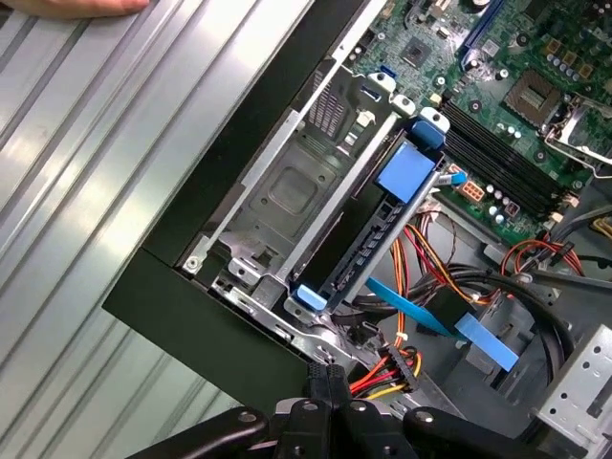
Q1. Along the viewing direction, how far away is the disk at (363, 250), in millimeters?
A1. 205 mm.

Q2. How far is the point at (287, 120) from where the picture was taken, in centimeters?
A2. 18.6 cm.

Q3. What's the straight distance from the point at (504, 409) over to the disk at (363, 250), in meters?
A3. 0.172 m.

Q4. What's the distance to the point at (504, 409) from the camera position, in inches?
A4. 10.5 in.

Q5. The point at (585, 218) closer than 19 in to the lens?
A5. Yes.

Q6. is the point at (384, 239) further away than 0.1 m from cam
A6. Yes.

